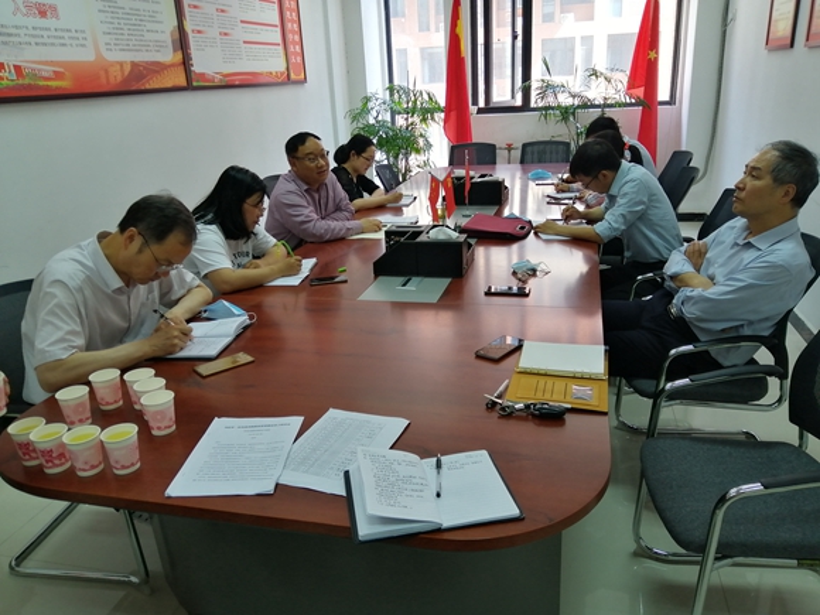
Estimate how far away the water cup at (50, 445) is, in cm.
130.5
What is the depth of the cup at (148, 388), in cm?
149.1
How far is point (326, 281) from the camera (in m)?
2.468
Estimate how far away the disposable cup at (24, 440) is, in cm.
133.5
